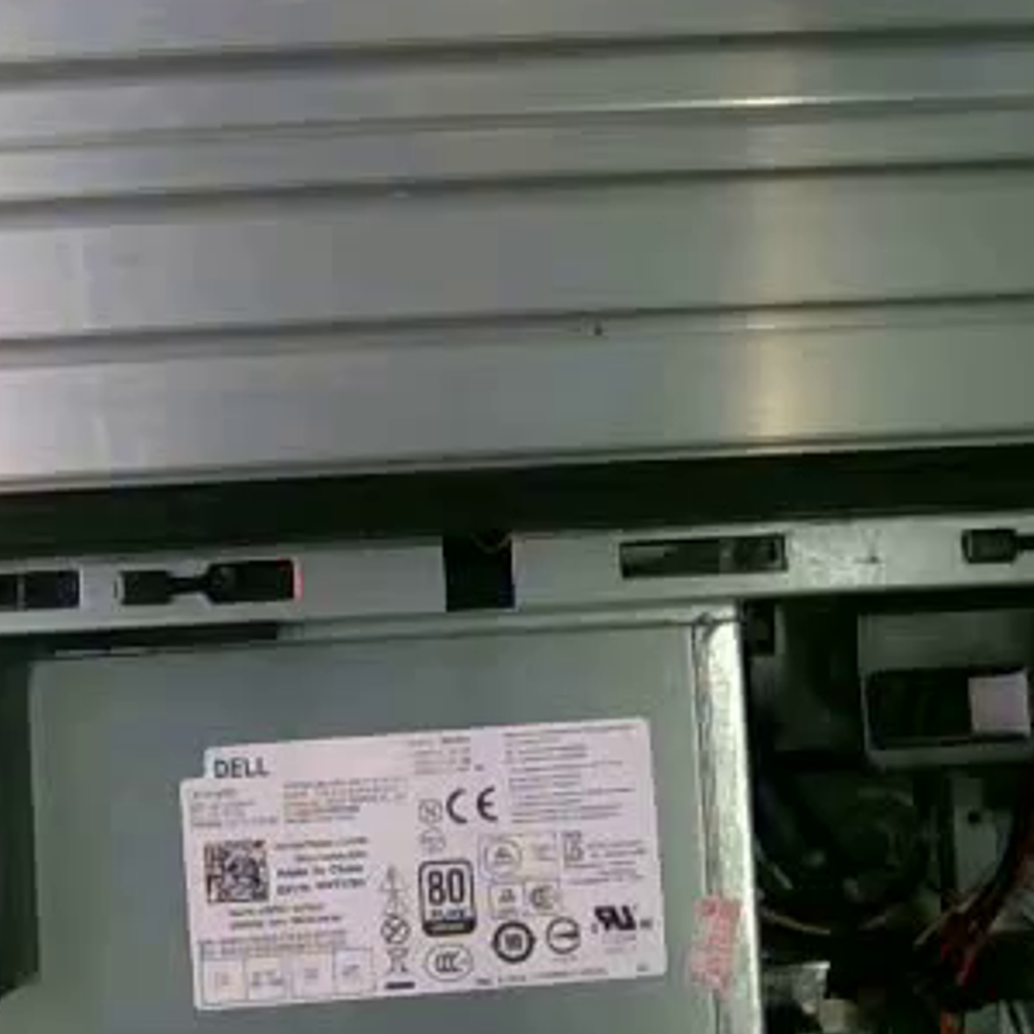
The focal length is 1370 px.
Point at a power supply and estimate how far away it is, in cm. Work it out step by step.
Pixel: (371, 876)
Edge pixels: (37, 886), (745, 847)
Size in the image = sqrt((745 - 37)^2 + (886 - 847)^2) = 709 px
Physical size ≈ 11.5 cm
Distance from the camera = focal length * physical size / size in the image = 1370 * 11.5 / 709 = 22.2 cm
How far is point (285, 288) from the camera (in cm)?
38.3
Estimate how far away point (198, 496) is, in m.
0.213
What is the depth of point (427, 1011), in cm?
22.1
